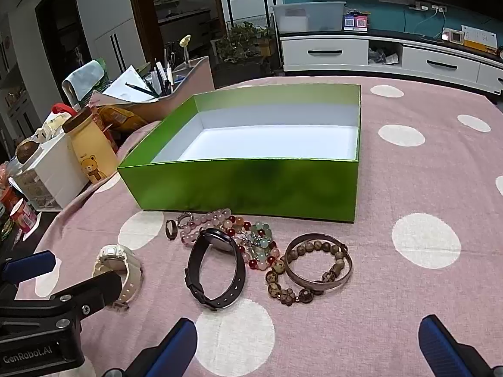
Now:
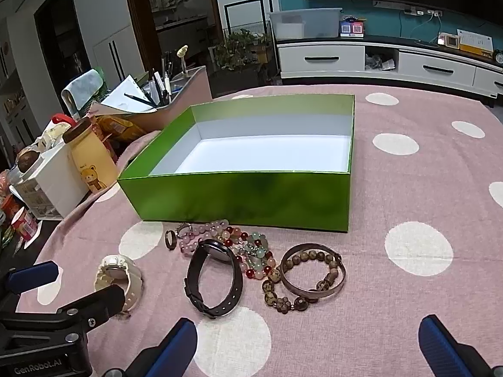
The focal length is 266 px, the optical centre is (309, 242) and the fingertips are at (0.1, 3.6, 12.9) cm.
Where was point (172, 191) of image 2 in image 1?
[173, 180]
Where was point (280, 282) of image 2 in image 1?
[284, 273]
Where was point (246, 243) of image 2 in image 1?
[249, 233]
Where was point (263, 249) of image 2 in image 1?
[266, 239]
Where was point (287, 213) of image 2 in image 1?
[292, 202]
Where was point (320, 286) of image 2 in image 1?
[326, 278]
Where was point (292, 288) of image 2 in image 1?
[297, 279]
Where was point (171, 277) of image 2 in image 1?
[171, 267]
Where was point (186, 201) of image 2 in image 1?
[188, 190]
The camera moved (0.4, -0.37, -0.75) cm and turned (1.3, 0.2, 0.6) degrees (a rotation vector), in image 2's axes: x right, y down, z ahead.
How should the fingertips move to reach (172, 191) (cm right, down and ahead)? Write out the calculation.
Same point in image 1: (173, 180)
Lens distortion: too large to triangulate
Depth ≈ 25.7 cm
Right of the camera ≈ -14.8 cm
Down from the camera ≈ -5.6 cm
From the fingertips = (right, down, depth) − fingertips = (-14.8, -5.6, 25.7) − (0.1, 3.6, 12.9) = (-14.9, -9.2, 12.8) cm
Would the fingertips close on that exact spot? no
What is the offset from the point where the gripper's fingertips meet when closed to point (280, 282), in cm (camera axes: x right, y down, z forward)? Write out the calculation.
Same point in image 1: (284, 273)
Lens distortion: small
With the camera's turn undone = (284, 273) rotated by (-1.3, -0.2, -0.6) degrees = (283, 279)
Disparity in x = 283 − 280 = 3 px, too small to triangulate
Depth ≈ 24.0 cm
Right of the camera = (x − centre x) × depth ÷ focal length = (280 − 309) × 24.0 ÷ 266 = -2.6 cm
Down from the camera = (y − centre y) × depth ÷ focal length = (282 − 242) × 24.0 ÷ 266 = 3.6 cm
From the fingertips = (right, down, depth) − fingertips = (-2.6, 3.6, 24.0) − (0.1, 3.6, 12.9) = (-2.7, 0.0, 11.1) cm
Would the fingertips close on that exact spot? no
